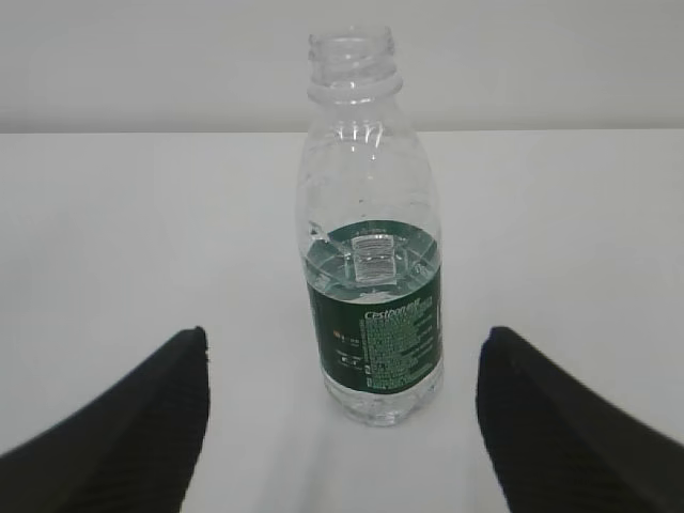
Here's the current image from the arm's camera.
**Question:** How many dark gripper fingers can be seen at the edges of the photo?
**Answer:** Two dark gripper fingers can be seen.

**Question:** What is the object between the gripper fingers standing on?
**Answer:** The bottle is standing on a plain white surface.

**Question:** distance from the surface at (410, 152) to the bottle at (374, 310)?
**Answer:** Around 11.0in

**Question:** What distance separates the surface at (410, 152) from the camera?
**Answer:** Around 18.1in

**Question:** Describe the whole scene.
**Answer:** A clear plastic bottle with a green label and no cap stands upright on a plain white surface. Dark gripper fingers reach in from the lower left and lower right, and the background is a plain pale grey.

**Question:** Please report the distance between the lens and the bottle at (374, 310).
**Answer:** Around 8.1in

